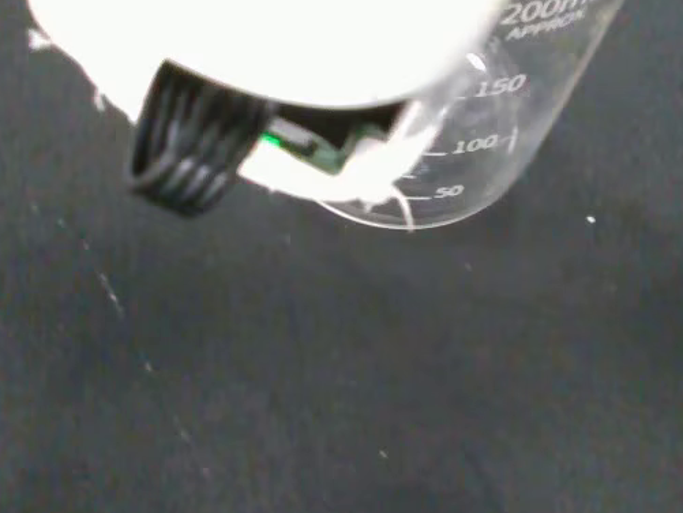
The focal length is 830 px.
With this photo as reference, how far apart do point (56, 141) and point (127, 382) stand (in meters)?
0.058

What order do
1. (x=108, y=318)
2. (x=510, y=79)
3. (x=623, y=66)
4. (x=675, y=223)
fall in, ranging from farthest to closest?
(x=623, y=66) → (x=675, y=223) → (x=108, y=318) → (x=510, y=79)

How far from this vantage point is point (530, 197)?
0.182 metres

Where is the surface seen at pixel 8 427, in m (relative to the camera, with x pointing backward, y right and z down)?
(-0.149, -0.058, 0.030)

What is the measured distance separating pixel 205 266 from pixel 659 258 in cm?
9.6

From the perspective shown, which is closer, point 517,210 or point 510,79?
point 510,79

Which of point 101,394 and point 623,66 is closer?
point 101,394

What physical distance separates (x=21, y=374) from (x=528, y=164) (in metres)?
0.113

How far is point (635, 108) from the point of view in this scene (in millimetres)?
198

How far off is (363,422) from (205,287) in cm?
4.1

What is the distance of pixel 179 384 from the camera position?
0.155 m

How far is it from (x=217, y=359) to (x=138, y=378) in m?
0.015

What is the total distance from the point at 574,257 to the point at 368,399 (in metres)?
0.055

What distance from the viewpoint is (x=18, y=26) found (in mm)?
196

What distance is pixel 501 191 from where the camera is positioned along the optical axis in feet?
0.577

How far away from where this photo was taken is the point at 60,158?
17.8 cm

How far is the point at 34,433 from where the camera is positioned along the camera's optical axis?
0.149 meters

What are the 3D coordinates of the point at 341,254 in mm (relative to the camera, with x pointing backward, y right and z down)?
(-172, 0, 0)

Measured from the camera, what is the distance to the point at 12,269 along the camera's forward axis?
16.5 cm

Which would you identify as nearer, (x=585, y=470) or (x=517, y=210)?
(x=585, y=470)

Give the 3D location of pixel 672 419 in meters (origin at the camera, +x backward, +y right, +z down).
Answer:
(-0.158, 0.064, 0.031)

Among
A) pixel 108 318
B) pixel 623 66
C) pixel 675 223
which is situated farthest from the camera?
pixel 623 66

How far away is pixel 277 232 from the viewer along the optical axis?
0.173m
